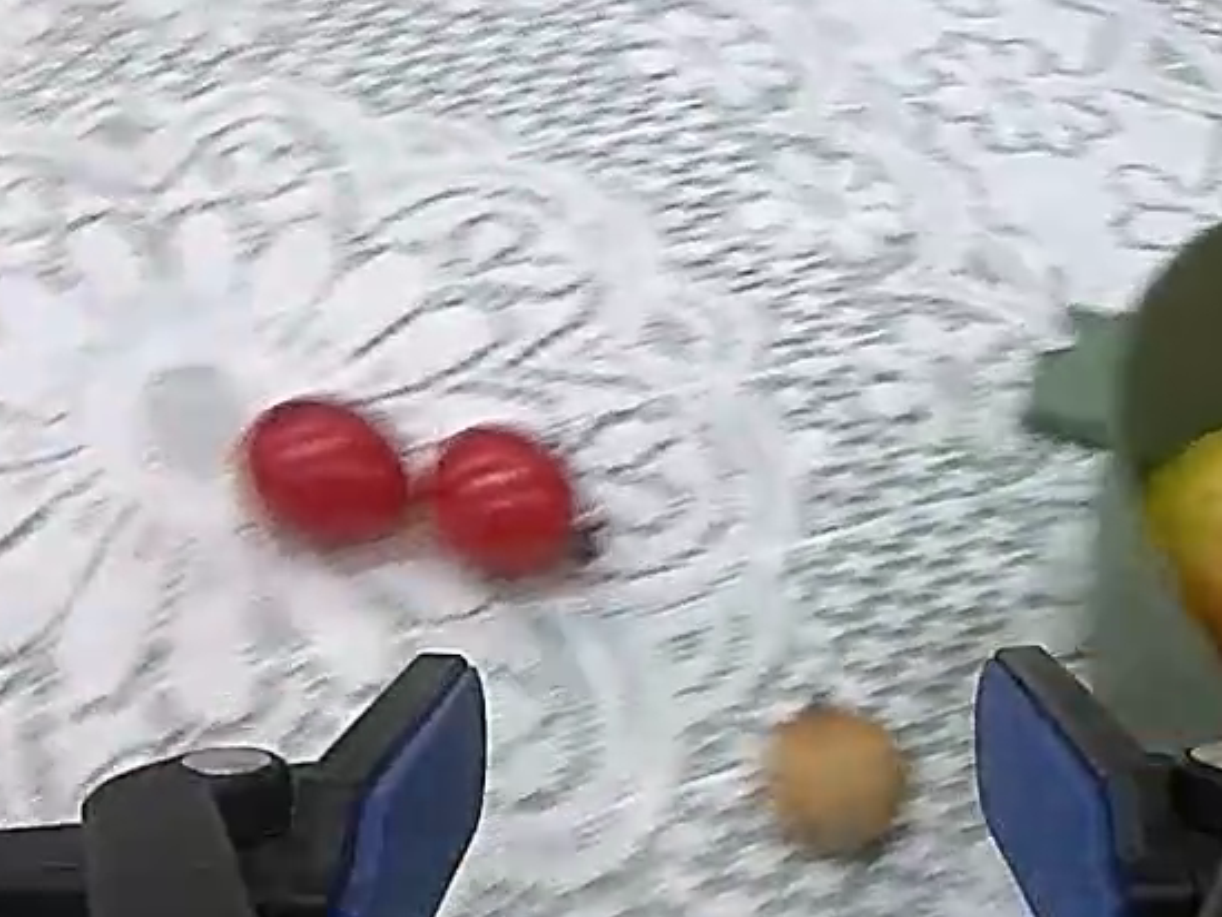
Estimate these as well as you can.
**Question:** If the camera were centred on the small tan-brown round fruit at 835,771 and should pan to centre the small red round fruit at 501,510, which pan direction would be an error, right or left?
**Answer:** right

**Question:** Which half of the photo, right or left, would you crop off to keep the red cherry tomato at 330,479?
**Answer:** right

**Question:** If you crop this photo from the bottom edge upward, is the red cherry tomato at 330,479 the last of the two to be cut away, compared with the small tan-brown round fruit at 835,771?
**Answer:** yes

**Question:** Swinging the camera left or right: which one points it more at the red cherry tomato at 330,479?
**Answer:** left

**Question:** If you flipped this picture across its horizontal axis, on which side of the small tan-brown round fruit at 835,771 would the small red round fruit at 501,510 be: right or left?
**Answer:** left

